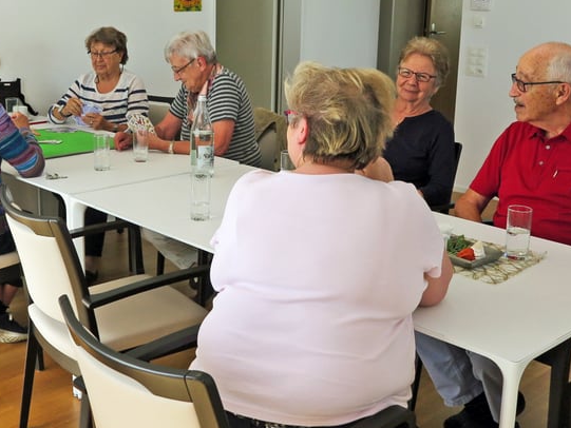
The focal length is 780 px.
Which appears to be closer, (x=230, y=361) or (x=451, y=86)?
(x=230, y=361)

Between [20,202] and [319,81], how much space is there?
256 centimetres

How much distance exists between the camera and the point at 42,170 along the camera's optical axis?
2.96m

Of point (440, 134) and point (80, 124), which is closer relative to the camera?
point (440, 134)

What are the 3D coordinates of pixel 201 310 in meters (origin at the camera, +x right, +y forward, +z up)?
(-0.26, 2.45, -0.30)

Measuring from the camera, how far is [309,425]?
5.08 feet

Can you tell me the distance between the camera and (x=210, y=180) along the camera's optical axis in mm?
2783

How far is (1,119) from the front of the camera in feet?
9.05

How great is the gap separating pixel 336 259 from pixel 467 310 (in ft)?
1.72

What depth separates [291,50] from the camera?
585 centimetres

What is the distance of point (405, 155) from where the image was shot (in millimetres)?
3145

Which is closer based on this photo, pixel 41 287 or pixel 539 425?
pixel 41 287

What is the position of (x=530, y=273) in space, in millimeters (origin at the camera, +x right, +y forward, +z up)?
(635, 2119, -152)

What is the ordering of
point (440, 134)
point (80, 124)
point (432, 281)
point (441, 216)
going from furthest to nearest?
point (80, 124) → point (440, 134) → point (441, 216) → point (432, 281)

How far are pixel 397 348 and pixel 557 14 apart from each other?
4246 mm

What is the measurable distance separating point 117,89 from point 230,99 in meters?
0.90

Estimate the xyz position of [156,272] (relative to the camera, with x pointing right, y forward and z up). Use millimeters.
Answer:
(-658, 3981, -298)

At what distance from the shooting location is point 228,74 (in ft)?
11.4

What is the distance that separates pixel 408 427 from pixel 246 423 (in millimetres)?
322

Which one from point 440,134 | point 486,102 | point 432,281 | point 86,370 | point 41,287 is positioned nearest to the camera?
point 86,370

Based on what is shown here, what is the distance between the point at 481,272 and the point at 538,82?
817 mm

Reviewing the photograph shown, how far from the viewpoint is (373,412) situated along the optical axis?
1.60 metres

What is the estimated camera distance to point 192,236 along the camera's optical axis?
93.0 inches
